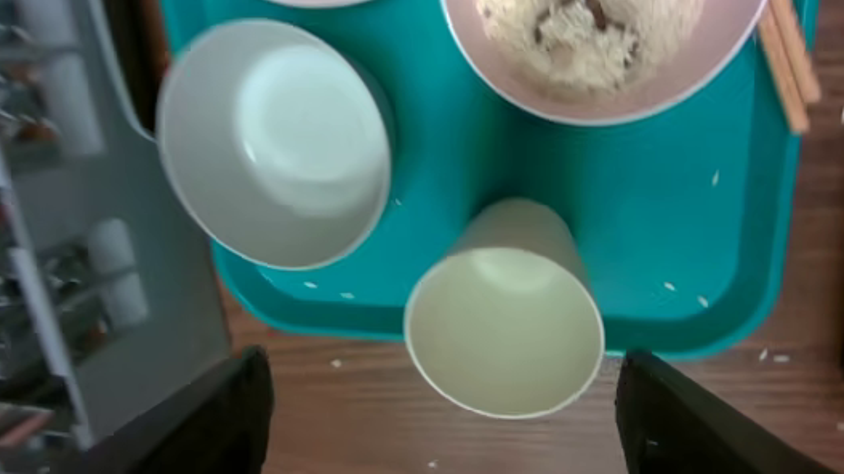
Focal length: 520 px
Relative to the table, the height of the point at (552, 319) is 6.9 centimetres.
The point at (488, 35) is 2.4 centimetres above the table.
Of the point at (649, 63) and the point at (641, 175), the point at (649, 63) is higher.
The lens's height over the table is 25.6 centimetres.
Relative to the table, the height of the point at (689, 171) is 0.0 centimetres.
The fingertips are 18.0 centimetres off the table.
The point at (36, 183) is 8.3 centimetres above the table.
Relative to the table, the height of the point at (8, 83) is 7.7 centimetres.
